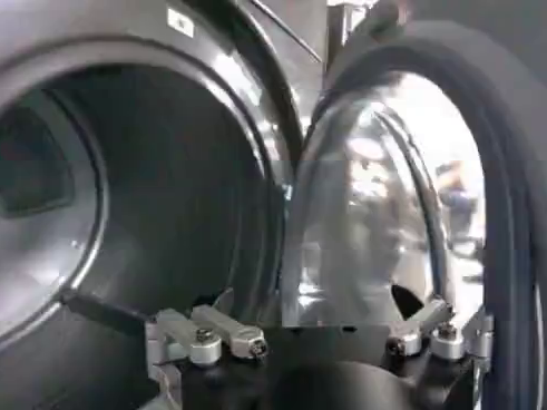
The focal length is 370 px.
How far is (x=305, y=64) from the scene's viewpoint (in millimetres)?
595

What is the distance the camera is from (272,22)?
1.686 feet

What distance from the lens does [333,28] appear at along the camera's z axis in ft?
2.441

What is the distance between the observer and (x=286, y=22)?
548 mm

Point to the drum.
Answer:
(88, 211)
